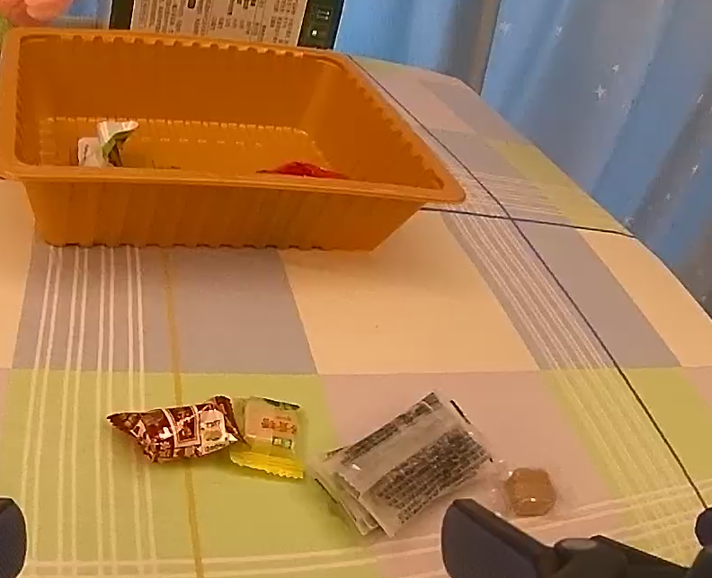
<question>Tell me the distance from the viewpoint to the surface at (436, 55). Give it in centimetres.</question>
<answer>Somewhere near 92cm.</answer>
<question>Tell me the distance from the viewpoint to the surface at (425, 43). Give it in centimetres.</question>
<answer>Somewhere near 92cm.</answer>
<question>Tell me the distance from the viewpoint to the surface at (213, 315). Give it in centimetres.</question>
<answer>Somewhere near 34cm.</answer>
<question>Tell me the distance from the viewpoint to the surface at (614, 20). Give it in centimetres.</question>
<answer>Somewhere near 89cm.</answer>
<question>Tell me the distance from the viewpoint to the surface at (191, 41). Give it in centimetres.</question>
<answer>Somewhere near 47cm.</answer>
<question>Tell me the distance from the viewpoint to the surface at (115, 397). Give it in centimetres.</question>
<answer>Somewhere near 28cm.</answer>
